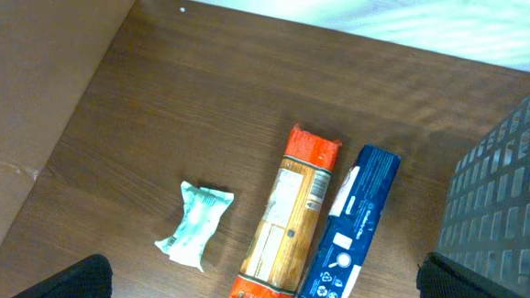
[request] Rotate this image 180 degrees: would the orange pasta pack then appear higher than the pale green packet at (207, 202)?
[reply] yes
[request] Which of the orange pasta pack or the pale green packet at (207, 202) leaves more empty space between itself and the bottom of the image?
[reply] the pale green packet
